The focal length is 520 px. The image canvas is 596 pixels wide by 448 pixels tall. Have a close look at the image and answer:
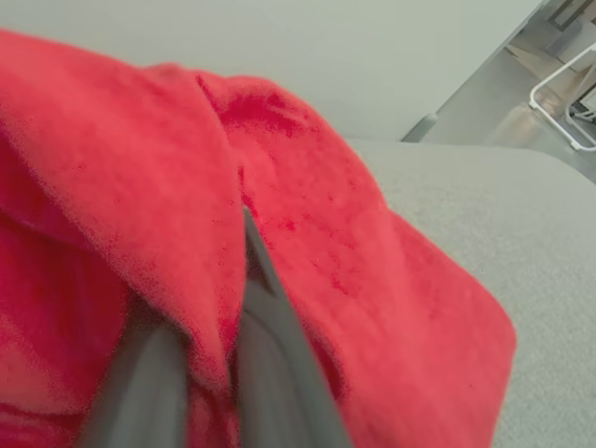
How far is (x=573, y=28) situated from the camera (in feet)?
11.738

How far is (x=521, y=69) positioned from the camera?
3301 mm

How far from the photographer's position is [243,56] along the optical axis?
662 mm

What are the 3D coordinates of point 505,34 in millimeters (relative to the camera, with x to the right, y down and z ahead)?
(347, -325, 946)

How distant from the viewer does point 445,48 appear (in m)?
0.887

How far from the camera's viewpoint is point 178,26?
572mm

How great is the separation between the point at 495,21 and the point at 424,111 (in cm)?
18.6

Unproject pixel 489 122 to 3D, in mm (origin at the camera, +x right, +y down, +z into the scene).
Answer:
(789, -432, 2341)

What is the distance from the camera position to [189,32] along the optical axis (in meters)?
0.587

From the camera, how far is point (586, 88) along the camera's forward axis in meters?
2.801

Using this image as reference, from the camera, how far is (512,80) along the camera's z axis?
3029 mm

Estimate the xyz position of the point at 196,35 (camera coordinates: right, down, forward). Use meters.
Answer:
(-0.121, -0.226, 0.595)

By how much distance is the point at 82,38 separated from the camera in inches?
20.29
